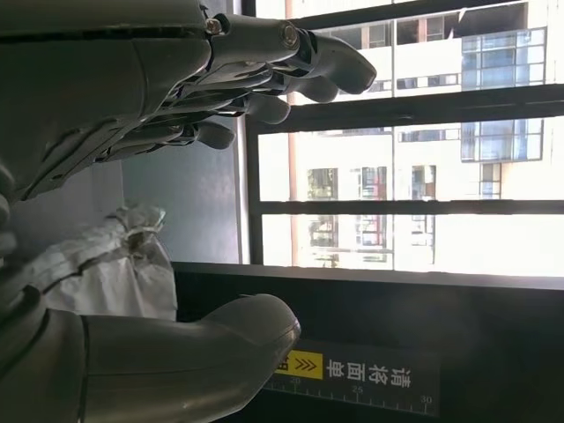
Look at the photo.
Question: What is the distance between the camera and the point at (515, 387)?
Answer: 24.6 centimetres

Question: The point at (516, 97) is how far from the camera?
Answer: 152.9 centimetres

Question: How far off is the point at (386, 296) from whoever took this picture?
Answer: 26.7 centimetres

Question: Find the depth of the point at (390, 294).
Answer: 26.6 centimetres

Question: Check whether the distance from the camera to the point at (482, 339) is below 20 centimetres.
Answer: No

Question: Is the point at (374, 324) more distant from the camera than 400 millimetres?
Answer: No

